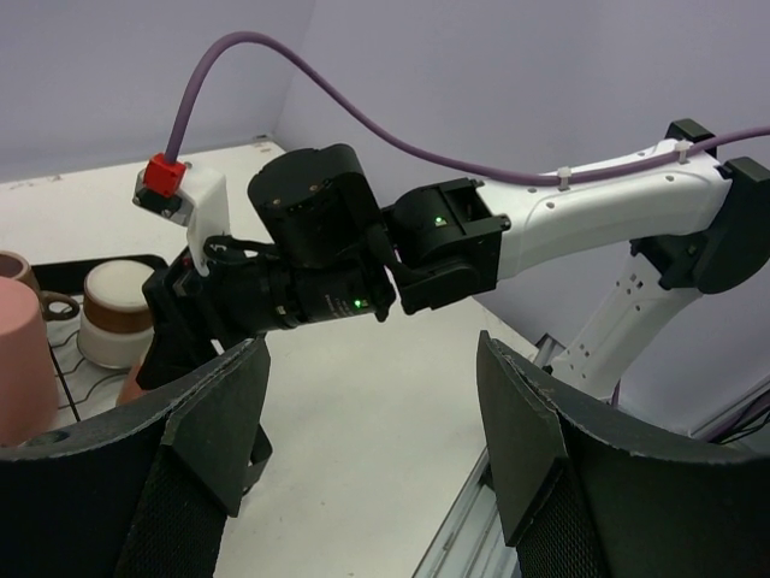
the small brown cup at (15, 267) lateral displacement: 319 mm to the left
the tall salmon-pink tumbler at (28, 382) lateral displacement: 269 mm to the left
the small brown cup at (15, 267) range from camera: 403 mm
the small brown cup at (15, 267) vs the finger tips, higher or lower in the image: higher
